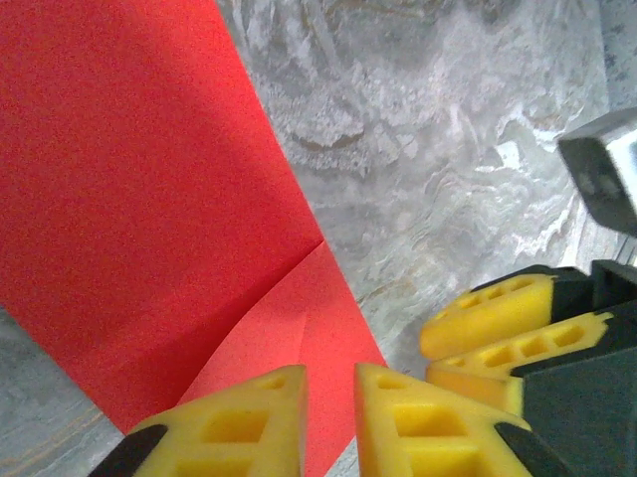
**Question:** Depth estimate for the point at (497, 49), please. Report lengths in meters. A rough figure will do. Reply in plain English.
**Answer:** Relative to the camera, the point at (497, 49) sits at a depth of 0.25 m.

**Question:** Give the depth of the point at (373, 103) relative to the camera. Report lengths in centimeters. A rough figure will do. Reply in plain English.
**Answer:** The depth of the point at (373, 103) is 18 cm.

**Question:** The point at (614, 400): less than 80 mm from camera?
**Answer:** nope

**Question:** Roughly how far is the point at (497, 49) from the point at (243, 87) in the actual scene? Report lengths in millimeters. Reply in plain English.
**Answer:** The straight-line distance between the point at (497, 49) and the point at (243, 87) is 194 mm.

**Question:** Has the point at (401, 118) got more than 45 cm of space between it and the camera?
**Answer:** nope

